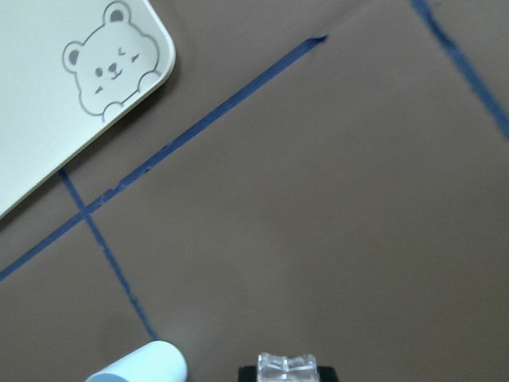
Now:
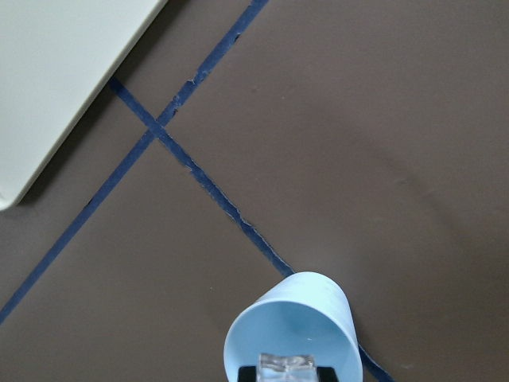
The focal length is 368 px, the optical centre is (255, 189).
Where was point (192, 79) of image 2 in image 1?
[114, 188]
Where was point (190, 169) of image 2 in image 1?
[102, 248]
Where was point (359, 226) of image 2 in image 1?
[203, 320]
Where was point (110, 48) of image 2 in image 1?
[63, 147]
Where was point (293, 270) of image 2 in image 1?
[156, 337]
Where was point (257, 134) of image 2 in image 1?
[150, 239]
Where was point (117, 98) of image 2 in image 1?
[62, 183]
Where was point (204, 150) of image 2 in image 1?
[114, 239]
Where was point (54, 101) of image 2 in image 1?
[18, 170]
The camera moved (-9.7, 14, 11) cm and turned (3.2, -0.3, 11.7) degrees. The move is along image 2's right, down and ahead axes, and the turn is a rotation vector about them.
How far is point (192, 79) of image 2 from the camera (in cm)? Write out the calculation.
Match in image 1: (114, 188)
Lens distortion: small
Without the rotation = (114, 188) rotated by (-3.2, 0.3, -11.7) degrees = (121, 237)
Shift in y = 237 − 79 = 158 px
Pixels from centre = 237 − 189 = 48 px
Depth = (focal length × move down − pixels from centre × move ahead) ÷ shift = (368 × 14 − 48 × 11) ÷ 158 = (5152 − 528) ÷ 158 = 4624 ÷ 158 = 29.3 cm
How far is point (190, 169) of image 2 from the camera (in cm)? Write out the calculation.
Match in image 1: (102, 248)
Lens distortion: small
Without the rotation = (102, 248) rotated by (-3.2, 0.3, -11.7) degrees = (120, 299)
Shift in y = 299 − 169 = 130 px
Pixels from centre = 299 − 189 = 110 px
Depth = (focal length × move down − pixels from centre × move ahead) ÷ shift = (368 × 14 − 110 × 11) ÷ 130 = (5152 − 1210) ÷ 130 = 3942 ÷ 130 = 30.3 cm
